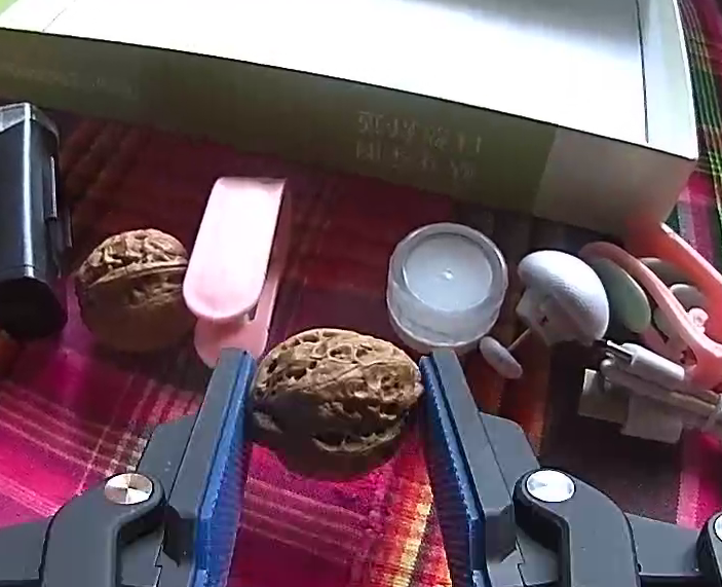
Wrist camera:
3D distance between point (447, 147) and point (3, 90) = 6.4 inches.
direct distance point (538, 1)–point (703, 298) = 5.9 inches.
point (447, 147) compared to point (485, 448), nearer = Point (485, 448).
more distant of point (538, 1) / point (703, 298) = Point (538, 1).
far object point (3, 90) vs point (574, 468) = Point (3, 90).
